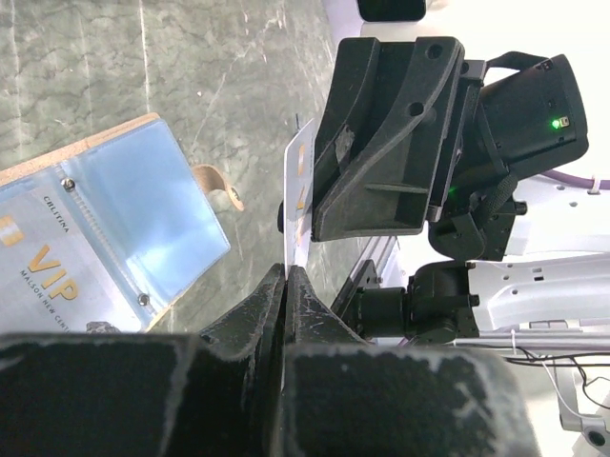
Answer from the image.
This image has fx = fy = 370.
How do pixel <197, 88> and pixel <587, 370> compare, which is closer to the camera?
a) pixel <587, 370> b) pixel <197, 88>
b) pixel <197, 88>
Tell me how much more distant pixel <559, 356> is than pixel <449, 174>.
a) 14.5 centimetres b) 26.1 centimetres c) 46.9 centimetres d) 84.4 centimetres
c) 46.9 centimetres
What's the camera depth reading for pixel <522, 16>?
a) 53.0 centimetres b) 88.4 centimetres c) 31.8 centimetres
a) 53.0 centimetres
Guess how far pixel <202, 218> is from the lens.
a) 13.7 centimetres b) 24.2 centimetres c) 42.7 centimetres
b) 24.2 centimetres
how far is pixel <418, 49> from pixel <449, 174> in real life
a) 2.8 centimetres b) 10.5 centimetres c) 4.4 centimetres d) 6.8 centimetres
d) 6.8 centimetres
What's the range from the camera to pixel <418, 49>?
a) 18.5 centimetres b) 12.3 centimetres c) 8.1 centimetres
a) 18.5 centimetres
Please compute the straight-line distance between pixel <202, 218> and pixel <522, 16>.
a) 56.4 centimetres b) 31.7 centimetres c) 100.2 centimetres
a) 56.4 centimetres
